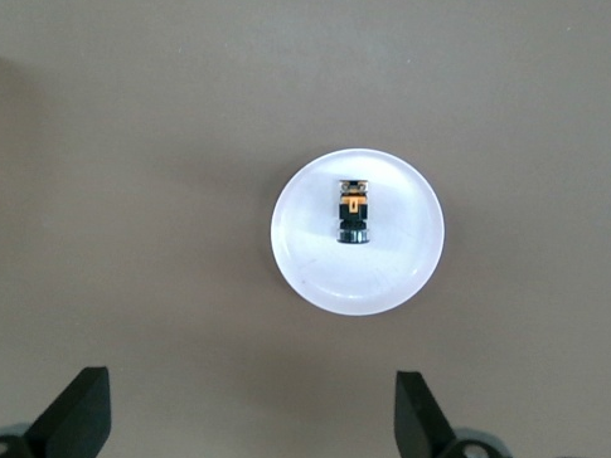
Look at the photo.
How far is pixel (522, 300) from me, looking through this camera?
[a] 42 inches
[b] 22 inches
b
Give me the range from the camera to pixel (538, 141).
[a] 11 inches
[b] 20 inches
b
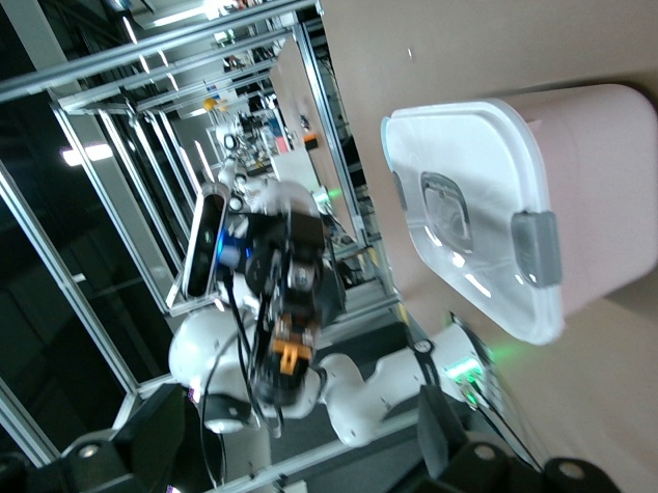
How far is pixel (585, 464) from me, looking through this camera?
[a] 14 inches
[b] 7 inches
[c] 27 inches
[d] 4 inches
d
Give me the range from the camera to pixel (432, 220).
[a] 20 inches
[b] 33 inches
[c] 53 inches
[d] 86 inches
a
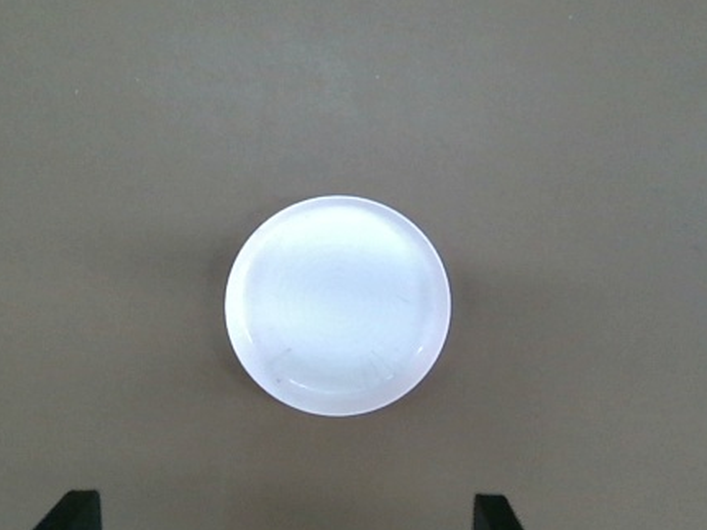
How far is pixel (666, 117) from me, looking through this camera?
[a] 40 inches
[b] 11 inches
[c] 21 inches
c
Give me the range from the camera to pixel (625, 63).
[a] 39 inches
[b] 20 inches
b
